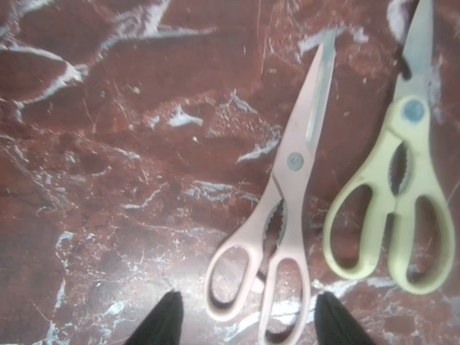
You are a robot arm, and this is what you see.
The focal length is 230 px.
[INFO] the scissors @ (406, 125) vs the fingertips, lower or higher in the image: higher
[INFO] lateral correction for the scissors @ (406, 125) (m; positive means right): 0.105
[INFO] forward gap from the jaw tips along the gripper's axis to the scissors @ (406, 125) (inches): 3.5
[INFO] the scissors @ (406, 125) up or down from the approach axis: up
